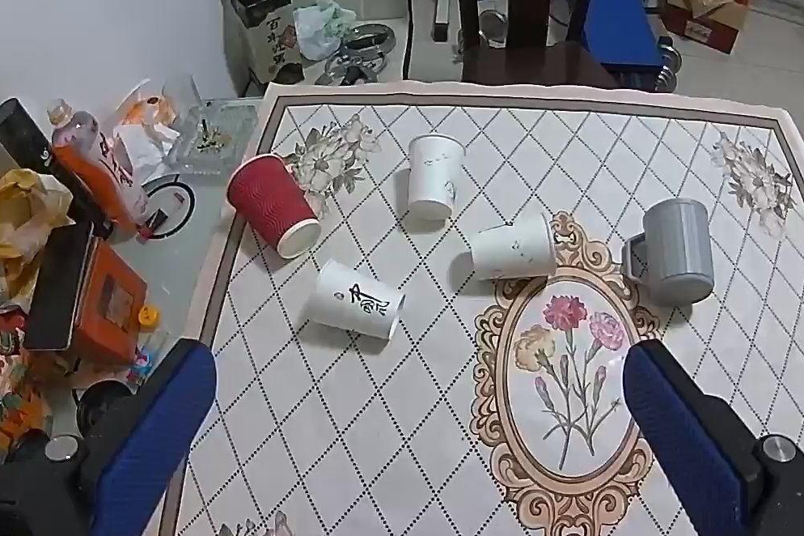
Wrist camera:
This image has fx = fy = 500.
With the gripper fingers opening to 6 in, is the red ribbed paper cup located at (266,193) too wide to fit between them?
No.
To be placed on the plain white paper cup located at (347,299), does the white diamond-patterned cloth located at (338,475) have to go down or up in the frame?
Up.
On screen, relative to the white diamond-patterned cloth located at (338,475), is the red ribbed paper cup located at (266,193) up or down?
Up.
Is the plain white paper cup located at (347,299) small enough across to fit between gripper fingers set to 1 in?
No.
